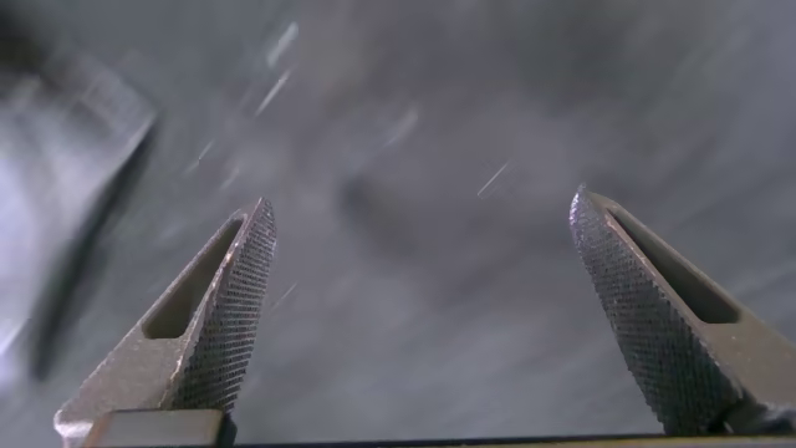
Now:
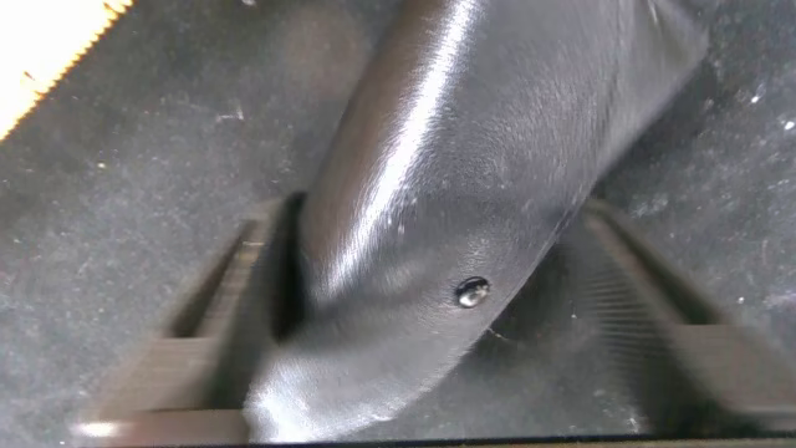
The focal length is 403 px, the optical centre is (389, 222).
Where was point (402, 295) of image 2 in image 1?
out of view
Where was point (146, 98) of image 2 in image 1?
out of view
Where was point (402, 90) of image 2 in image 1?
out of view
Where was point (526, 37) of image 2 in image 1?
out of view
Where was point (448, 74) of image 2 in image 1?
out of view
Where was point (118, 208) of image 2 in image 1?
out of view
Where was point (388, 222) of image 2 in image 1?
out of view
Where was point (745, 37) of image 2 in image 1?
[171, 114]
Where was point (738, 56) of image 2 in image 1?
[173, 126]
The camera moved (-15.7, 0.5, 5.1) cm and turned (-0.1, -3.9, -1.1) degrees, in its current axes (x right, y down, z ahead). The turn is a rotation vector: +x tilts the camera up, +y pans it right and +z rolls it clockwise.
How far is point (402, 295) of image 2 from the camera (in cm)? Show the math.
In image 1: out of view, so can't triangulate
Depth by eye ≈ 9.6 cm
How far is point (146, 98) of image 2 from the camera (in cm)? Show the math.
In image 1: out of view, so can't triangulate
Depth by eye ≈ 11.5 cm
